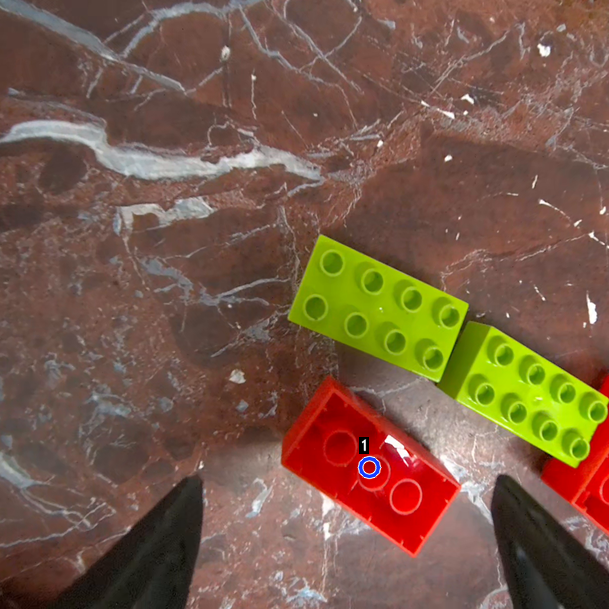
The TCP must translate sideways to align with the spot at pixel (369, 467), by 0.010 metres to the right.
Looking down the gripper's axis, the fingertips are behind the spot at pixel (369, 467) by 0.029 metres.
